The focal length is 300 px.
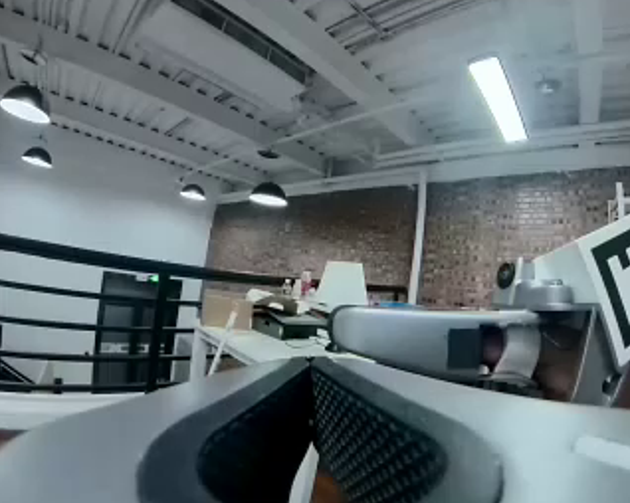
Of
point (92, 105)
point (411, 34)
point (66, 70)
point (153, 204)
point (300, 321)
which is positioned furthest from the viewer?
point (153, 204)

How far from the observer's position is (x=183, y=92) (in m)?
3.147

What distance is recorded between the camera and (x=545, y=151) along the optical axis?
2.885 meters

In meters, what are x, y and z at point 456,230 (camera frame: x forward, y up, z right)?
(3.545, 0.236, 1.768)

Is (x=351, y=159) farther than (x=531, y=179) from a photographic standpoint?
Yes

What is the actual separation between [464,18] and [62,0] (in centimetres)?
352.5

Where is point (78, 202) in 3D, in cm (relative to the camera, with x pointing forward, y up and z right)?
(485.4, 85.3, -463.4)

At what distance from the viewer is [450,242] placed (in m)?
3.571

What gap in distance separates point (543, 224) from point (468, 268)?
991 millimetres

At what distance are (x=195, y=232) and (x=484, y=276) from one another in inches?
238.61

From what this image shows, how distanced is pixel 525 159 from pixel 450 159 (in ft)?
3.177

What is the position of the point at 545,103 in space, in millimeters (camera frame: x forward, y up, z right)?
(2501, 1499, 2479)

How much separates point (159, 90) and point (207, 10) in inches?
61.83

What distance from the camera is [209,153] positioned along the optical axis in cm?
532.0

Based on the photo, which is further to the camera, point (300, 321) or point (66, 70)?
point (66, 70)

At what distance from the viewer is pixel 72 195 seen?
4.759 m

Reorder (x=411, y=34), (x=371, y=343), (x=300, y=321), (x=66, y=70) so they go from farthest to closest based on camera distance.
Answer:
(x=66, y=70)
(x=411, y=34)
(x=300, y=321)
(x=371, y=343)

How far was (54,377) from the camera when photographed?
170.66 inches

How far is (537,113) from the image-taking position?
106.54 inches

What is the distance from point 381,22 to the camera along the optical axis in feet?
6.486

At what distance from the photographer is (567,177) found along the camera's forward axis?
2713 mm

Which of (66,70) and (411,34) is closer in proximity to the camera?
(411,34)

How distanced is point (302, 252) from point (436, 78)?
357.0 centimetres
